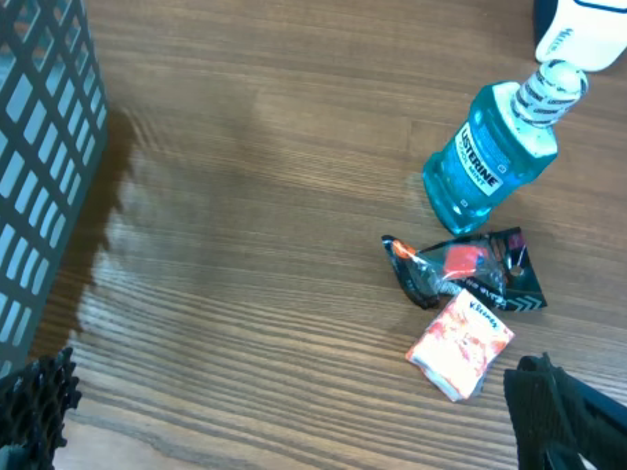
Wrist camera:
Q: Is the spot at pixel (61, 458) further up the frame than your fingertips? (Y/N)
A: N
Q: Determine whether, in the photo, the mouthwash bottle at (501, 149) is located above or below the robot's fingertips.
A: above
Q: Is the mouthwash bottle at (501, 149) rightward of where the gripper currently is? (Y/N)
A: Y
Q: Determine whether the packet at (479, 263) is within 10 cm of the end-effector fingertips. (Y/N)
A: N
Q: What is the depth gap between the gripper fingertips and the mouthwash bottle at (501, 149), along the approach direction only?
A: ~23.7 cm
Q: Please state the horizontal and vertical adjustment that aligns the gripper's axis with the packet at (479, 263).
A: right: 16.2 cm / down: 12.5 cm
